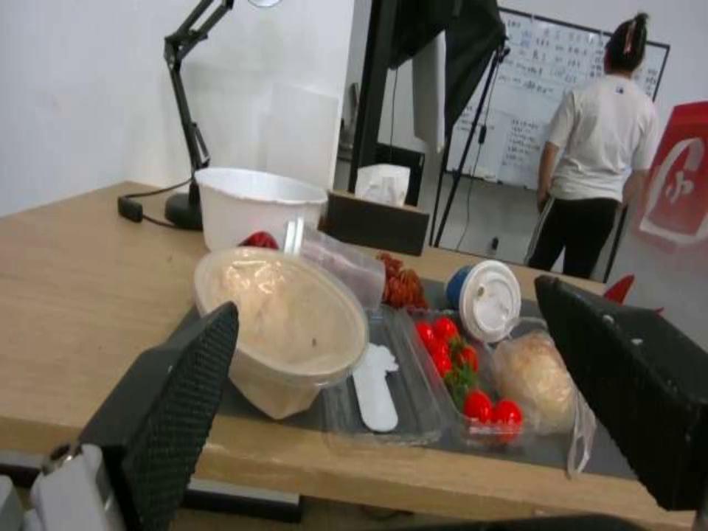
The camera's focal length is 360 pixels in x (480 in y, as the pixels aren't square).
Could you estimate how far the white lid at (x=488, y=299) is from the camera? The depth is 47.0 centimetres.
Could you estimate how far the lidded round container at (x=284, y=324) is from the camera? The depth is 37.0 centimetres.
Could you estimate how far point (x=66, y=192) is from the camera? The depth is 82.0 centimetres.
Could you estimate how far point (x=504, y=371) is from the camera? The depth is 37.4 centimetres.
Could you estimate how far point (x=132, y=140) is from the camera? The depth is 80.1 centimetres.
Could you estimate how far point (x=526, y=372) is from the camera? The depth is 35.2 centimetres.
